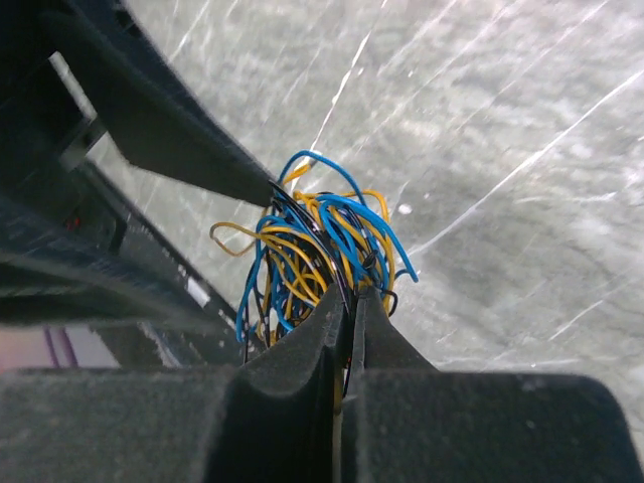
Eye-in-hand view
Input: Is the spot at pixel (318, 91) farther from the camera than the spot at pixel (225, 38), or is it the other way around?
Output: The spot at pixel (225, 38).
Input: Okay, the spot at pixel (367, 280) versus the spot at pixel (462, 361): which one's closer to the camera?
Output: The spot at pixel (367, 280).
Input: In terms of depth, which comes first from the camera: the spot at pixel (638, 327) or the spot at pixel (345, 305)?
Output: The spot at pixel (345, 305).
Input: What's the distance from my viewpoint to the spot at pixel (556, 35)?
Output: 208 millimeters.
